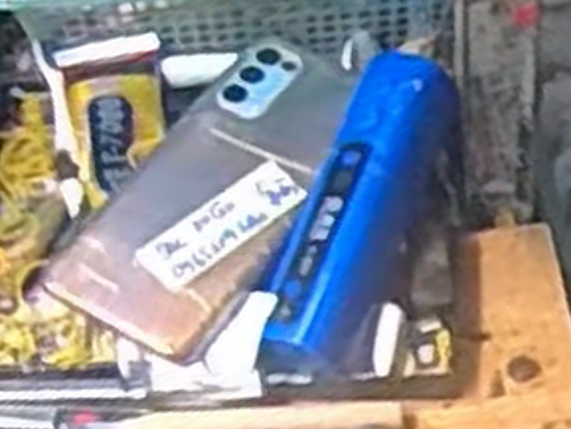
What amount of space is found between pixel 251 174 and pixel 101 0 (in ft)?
0.369

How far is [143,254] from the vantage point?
566 millimetres

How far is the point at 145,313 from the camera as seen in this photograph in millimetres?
554

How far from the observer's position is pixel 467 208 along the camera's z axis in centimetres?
62.3

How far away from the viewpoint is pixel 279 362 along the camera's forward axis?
545 millimetres

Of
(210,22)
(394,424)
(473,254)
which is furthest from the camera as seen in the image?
(210,22)

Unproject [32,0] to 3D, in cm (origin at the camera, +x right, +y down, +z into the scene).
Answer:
(-10.7, -9.0, 63.4)

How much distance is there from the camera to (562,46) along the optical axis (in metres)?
0.804

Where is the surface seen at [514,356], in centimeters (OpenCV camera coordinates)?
(8.9, 5.5, 56.6)

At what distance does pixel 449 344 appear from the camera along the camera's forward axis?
22.47 inches

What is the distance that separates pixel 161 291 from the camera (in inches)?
21.98

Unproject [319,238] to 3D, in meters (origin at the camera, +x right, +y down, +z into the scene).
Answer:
(0.013, 0.009, 0.554)

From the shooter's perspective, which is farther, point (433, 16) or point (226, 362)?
point (433, 16)

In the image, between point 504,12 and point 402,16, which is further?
point 402,16

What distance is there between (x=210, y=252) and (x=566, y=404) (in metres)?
0.147

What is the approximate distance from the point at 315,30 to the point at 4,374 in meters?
0.207

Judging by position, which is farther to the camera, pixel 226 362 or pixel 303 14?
pixel 303 14

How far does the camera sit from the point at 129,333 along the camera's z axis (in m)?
0.550

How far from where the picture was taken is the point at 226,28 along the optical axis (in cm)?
65.8

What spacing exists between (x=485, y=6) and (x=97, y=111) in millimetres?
177

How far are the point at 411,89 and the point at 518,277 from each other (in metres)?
0.088

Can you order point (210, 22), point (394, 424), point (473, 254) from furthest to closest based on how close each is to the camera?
point (210, 22), point (473, 254), point (394, 424)

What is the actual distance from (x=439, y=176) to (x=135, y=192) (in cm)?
12.8
